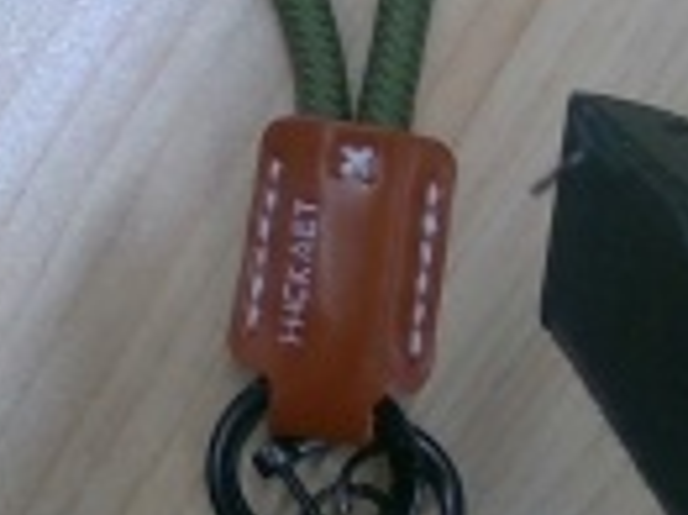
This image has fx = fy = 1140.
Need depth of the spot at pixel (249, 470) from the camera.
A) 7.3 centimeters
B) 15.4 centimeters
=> B)
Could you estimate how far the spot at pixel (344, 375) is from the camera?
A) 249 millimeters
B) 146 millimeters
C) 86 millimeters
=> B)
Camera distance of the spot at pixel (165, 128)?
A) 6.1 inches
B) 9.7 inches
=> A)
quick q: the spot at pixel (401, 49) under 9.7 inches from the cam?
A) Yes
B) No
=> A)
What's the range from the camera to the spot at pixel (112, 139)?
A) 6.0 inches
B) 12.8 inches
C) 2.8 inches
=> A)
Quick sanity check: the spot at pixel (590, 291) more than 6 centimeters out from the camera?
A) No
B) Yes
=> B)
